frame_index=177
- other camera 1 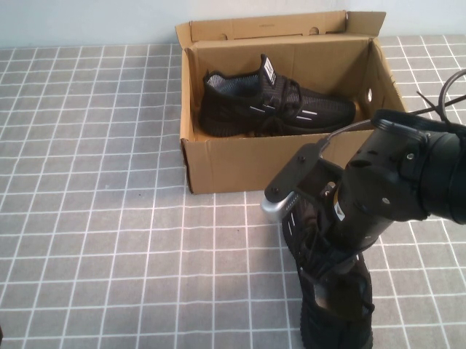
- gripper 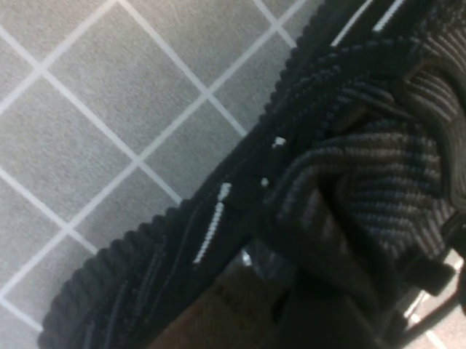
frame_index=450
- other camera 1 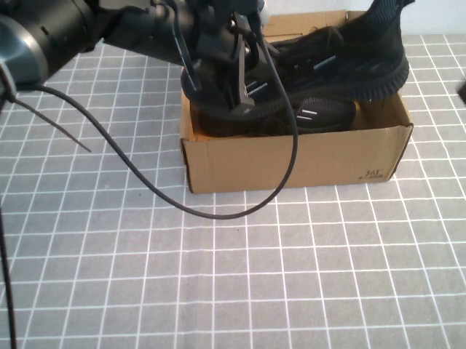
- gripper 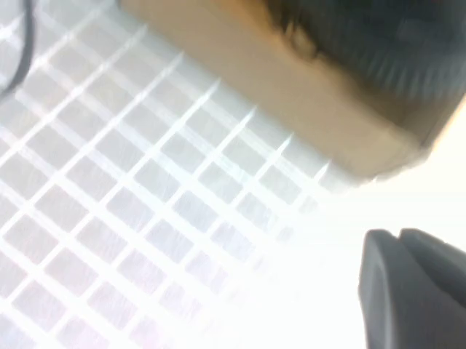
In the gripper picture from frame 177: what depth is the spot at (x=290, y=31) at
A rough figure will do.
176 millimetres.
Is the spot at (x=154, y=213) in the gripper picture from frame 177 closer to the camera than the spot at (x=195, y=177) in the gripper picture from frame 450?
Yes.
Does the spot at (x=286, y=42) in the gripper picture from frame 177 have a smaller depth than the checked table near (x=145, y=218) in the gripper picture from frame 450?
Yes.
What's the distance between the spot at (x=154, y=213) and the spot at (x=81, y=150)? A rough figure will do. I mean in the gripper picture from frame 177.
37 millimetres.
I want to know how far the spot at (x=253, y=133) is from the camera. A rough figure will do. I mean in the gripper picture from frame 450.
455 millimetres.
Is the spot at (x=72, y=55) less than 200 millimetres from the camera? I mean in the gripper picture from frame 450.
No.
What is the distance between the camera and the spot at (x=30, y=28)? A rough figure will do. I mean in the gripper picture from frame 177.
156 millimetres.
